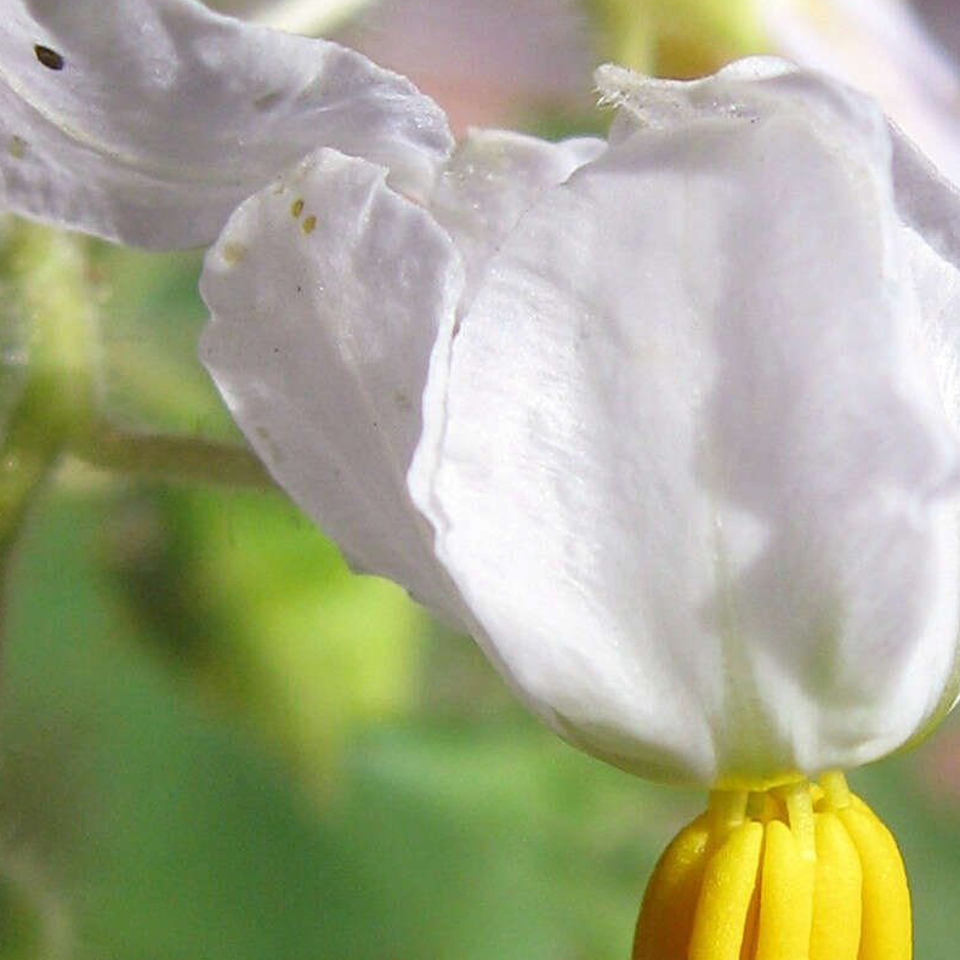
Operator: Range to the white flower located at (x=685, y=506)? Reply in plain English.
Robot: 3.5 in.
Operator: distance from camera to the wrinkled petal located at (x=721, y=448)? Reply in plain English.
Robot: About 3.5 in from the camera.
